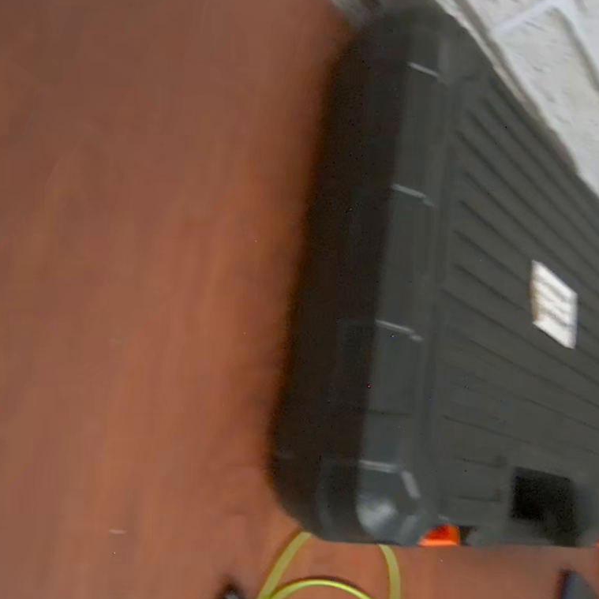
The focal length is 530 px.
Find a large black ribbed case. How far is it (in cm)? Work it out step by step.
Pixel: (453, 415)
Endpoints: (453, 524), (458, 23)
Span in pixels = √((458 - 453)² + (524 - 23)²) = 501 px
Physical span ≈ 25.4 cm
Depth = focal length · physical span / span in pixels = 530 · 25.4 / 501 = 26.9 cm
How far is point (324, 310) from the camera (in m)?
0.273
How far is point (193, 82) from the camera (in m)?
0.269
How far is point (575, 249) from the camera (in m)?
0.395
